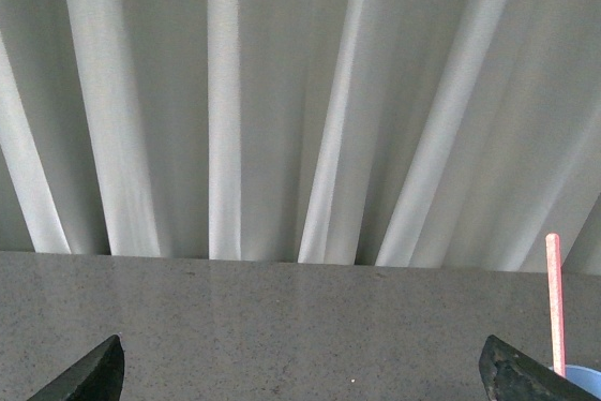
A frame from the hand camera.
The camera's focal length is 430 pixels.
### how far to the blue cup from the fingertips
Around 34.1 centimeters

